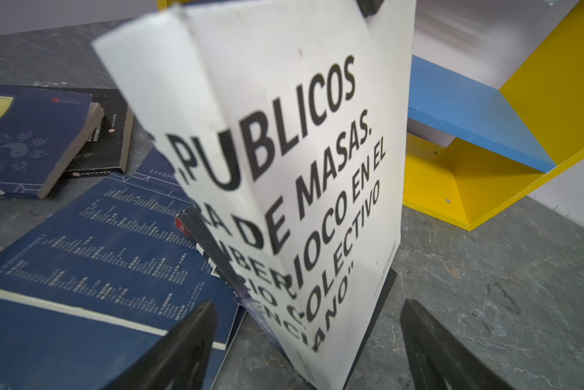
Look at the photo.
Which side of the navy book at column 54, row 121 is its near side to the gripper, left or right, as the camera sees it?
right
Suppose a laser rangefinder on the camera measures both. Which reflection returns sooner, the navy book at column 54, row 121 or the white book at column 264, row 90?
the white book
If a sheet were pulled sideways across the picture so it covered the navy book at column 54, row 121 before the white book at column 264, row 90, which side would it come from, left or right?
left
